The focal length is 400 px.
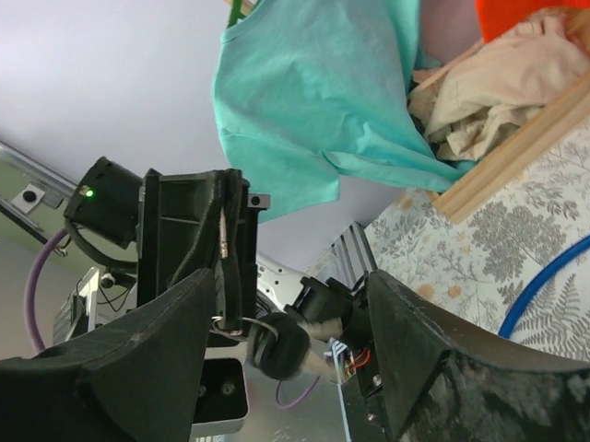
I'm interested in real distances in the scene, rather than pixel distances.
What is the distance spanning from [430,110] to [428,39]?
13.2 cm

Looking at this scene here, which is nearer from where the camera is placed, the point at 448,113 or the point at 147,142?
the point at 448,113

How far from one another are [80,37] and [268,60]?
1.184 feet

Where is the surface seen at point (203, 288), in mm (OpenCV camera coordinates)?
(-28, 21, 122)

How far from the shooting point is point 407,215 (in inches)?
29.18

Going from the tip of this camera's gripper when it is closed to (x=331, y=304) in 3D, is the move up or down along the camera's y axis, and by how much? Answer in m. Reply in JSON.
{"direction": "down", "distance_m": 0.098}

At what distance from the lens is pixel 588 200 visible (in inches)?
18.41

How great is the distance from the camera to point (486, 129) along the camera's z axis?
609 millimetres

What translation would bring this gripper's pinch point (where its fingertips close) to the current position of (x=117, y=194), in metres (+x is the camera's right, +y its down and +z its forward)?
(-0.130, -0.039, 0.145)

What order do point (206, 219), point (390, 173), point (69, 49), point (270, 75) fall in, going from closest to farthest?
1. point (206, 219)
2. point (270, 75)
3. point (390, 173)
4. point (69, 49)

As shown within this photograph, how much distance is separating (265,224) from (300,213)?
79mm

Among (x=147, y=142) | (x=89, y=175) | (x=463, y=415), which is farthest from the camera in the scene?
(x=147, y=142)

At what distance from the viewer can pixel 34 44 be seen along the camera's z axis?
0.674 meters

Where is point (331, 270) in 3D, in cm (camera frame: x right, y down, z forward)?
(7.7, 10.5, 85.0)

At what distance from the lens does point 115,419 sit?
2.50 inches

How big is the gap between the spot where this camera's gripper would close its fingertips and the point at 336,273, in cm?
69.0

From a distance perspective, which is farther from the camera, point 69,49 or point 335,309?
point 69,49

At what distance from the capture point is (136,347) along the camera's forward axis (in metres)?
0.074

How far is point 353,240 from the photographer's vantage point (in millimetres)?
848

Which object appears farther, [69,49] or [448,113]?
[69,49]

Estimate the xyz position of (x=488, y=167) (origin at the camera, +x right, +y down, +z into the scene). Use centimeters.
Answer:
(27.7, -7.7, 57.2)

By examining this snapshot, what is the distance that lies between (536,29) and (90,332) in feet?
2.355

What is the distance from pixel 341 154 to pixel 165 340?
0.539m

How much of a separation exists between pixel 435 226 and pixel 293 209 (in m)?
0.243

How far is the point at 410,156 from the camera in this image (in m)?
0.620

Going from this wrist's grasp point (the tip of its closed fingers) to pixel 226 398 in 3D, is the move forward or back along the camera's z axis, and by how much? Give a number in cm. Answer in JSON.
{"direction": "forward", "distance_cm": 9.9}

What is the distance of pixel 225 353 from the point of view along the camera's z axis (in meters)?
0.267
